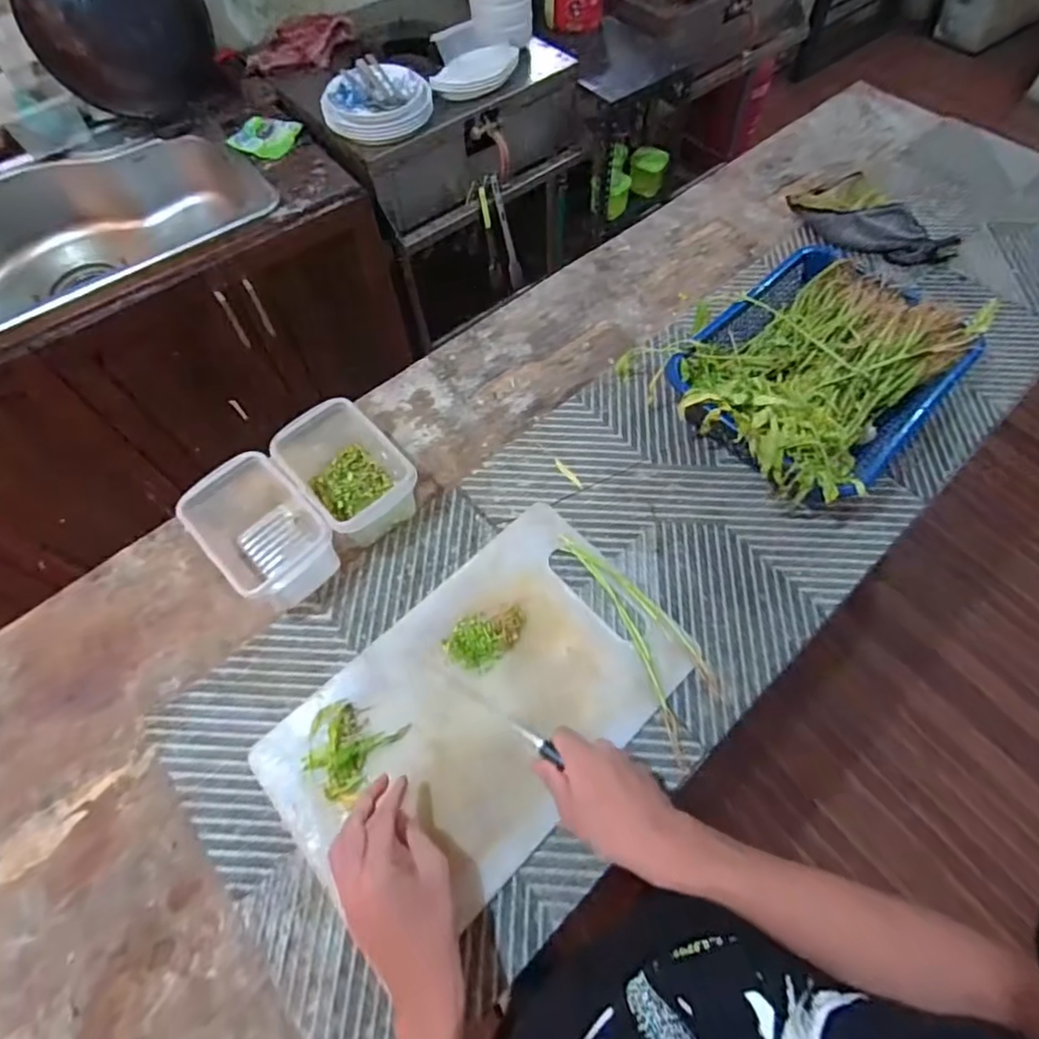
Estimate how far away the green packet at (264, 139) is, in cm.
133.0
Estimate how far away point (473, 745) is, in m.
0.606
